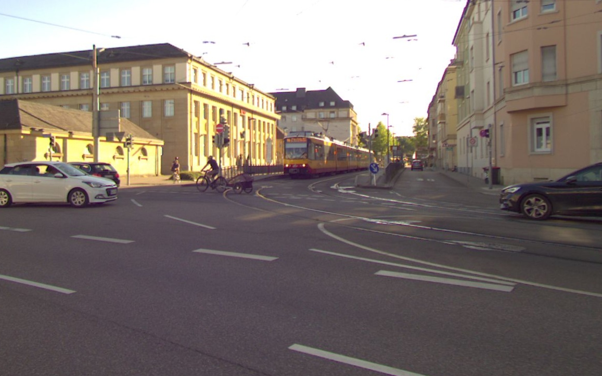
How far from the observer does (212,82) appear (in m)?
65.5

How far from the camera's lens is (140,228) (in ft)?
35.5

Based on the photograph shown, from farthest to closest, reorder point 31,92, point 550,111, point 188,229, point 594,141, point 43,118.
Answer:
point 31,92
point 43,118
point 550,111
point 594,141
point 188,229

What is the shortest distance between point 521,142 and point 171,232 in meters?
24.4

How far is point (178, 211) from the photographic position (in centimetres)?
1452

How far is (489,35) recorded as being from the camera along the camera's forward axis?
37.0 metres

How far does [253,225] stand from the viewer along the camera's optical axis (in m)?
11.1

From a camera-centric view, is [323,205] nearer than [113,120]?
Yes

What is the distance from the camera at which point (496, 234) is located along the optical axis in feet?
33.9

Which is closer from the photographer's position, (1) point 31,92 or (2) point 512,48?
(2) point 512,48

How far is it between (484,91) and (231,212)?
3174cm

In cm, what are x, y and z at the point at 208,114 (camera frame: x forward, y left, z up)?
(6338, 1149, 888)

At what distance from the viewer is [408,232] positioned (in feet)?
33.7

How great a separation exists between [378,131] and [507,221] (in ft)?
60.7

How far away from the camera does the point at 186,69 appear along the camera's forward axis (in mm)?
56952

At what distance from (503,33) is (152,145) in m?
32.6

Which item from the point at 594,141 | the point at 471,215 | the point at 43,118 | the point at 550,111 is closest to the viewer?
the point at 471,215

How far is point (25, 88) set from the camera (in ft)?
202

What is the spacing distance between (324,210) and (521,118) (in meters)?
18.8

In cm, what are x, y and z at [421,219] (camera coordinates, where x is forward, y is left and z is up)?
(1272, -275, -70)

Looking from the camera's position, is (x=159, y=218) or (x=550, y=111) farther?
(x=550, y=111)

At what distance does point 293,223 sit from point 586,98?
2025cm

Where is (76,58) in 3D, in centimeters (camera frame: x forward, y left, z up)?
(6272, 2884, 1612)
